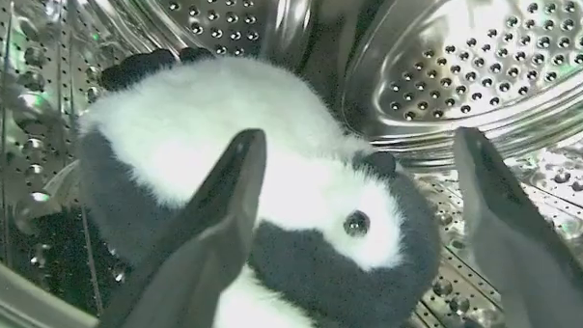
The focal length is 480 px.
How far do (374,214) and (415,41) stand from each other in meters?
0.209

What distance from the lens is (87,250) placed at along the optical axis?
24.3cm

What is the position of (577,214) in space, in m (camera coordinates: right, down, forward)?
(0.212, 0.040, 0.327)

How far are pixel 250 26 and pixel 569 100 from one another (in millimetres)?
287

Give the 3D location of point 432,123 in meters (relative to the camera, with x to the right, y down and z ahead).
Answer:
(0.134, -0.038, 0.437)

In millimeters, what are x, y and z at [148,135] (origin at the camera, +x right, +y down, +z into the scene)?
(-74, -15, 259)

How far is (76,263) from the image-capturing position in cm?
23.1

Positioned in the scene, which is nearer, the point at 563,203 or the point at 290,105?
the point at 290,105

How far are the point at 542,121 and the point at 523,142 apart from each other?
2.5 centimetres

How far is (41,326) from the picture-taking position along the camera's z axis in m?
0.190

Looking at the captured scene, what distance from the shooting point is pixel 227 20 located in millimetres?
415

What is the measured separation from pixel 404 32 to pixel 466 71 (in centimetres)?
6.7

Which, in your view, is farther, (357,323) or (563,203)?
(563,203)

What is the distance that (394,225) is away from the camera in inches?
9.60

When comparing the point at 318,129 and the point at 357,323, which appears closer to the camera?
the point at 357,323

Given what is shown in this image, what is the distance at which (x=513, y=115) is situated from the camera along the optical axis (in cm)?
40.4

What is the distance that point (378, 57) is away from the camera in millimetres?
409

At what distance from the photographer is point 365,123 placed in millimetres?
448

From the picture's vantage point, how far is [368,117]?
0.447 m

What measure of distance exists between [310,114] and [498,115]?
0.228 metres

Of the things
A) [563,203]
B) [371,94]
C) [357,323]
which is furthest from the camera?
[371,94]

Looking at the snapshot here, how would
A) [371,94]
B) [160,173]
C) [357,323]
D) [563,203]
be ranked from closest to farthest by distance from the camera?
[357,323]
[160,173]
[563,203]
[371,94]

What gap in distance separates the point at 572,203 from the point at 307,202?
0.227 meters
